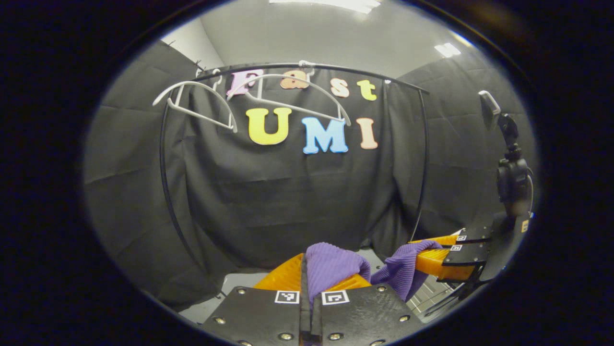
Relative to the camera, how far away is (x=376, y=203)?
3.900 feet

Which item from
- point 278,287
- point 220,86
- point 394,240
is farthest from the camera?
point 394,240

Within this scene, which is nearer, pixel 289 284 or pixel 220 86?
pixel 289 284

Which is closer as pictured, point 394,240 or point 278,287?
point 278,287

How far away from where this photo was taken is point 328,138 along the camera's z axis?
3.378 ft

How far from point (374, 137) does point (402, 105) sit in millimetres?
452

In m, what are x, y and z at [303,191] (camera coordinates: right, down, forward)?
(-0.020, 0.129, 1.040)

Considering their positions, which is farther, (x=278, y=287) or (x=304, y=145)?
(x=304, y=145)

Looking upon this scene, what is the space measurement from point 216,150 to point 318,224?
949 millimetres

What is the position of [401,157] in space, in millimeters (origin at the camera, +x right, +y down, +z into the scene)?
(768, -151, 1070)

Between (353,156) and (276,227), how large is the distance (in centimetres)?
80.6

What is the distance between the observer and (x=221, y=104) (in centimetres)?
88.9

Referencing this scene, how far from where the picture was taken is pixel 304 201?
1.05 meters

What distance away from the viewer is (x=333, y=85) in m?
0.96

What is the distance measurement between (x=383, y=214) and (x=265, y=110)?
1367 millimetres

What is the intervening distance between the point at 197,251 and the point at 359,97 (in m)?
1.79

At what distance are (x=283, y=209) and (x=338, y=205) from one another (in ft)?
1.33

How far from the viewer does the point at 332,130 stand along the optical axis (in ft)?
3.40

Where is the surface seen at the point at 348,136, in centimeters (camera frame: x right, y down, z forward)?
(29.3, -30.7, 103.7)

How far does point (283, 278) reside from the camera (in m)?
0.08

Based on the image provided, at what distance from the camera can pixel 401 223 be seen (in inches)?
46.37

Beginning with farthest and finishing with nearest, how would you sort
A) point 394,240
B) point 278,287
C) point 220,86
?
point 394,240
point 220,86
point 278,287

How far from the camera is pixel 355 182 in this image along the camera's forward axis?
3.608ft
